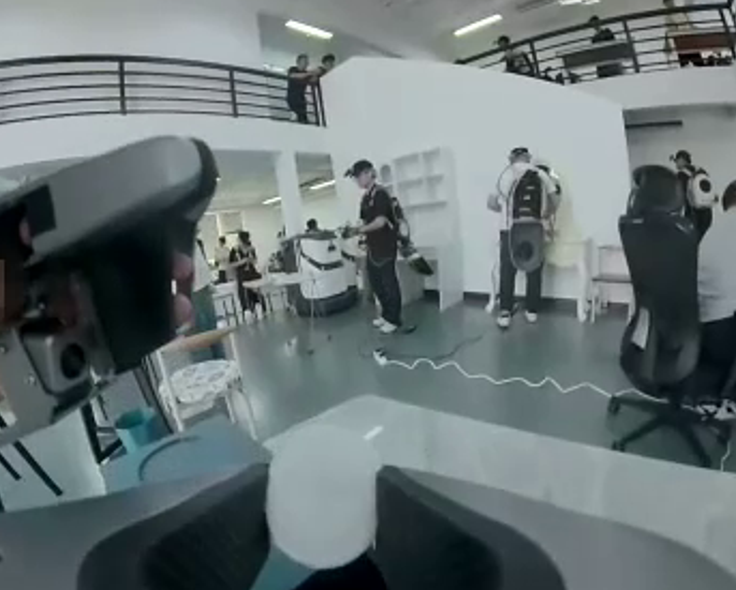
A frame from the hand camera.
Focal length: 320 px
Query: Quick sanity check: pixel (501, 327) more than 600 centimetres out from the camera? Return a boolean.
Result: false
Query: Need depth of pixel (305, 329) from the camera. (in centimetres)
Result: 377.4 centimetres
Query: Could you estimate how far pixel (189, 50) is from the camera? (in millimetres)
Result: 3504 millimetres
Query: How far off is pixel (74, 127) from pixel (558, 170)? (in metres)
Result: 5.328 metres
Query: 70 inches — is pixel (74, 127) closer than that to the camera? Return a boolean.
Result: false
